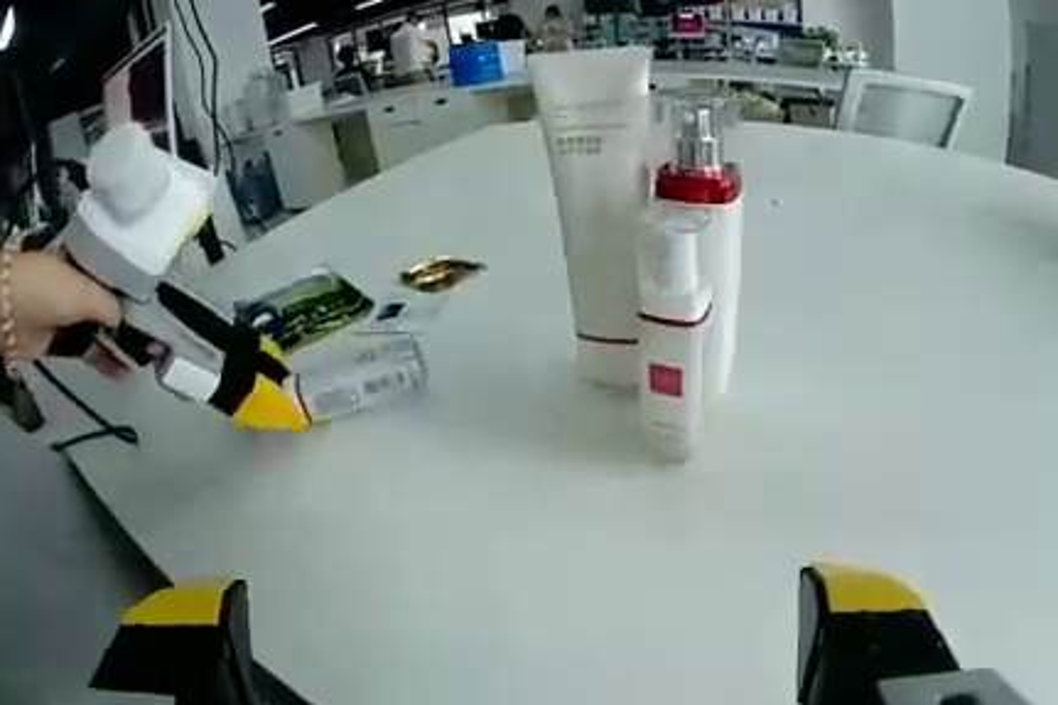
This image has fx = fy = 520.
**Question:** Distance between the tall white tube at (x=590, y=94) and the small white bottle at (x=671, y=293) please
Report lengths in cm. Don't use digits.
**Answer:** Ten centimetres.

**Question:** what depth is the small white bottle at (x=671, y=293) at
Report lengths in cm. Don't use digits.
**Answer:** Twenty centimetres.

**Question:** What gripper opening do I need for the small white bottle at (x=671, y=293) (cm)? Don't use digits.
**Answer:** Three centimetres.

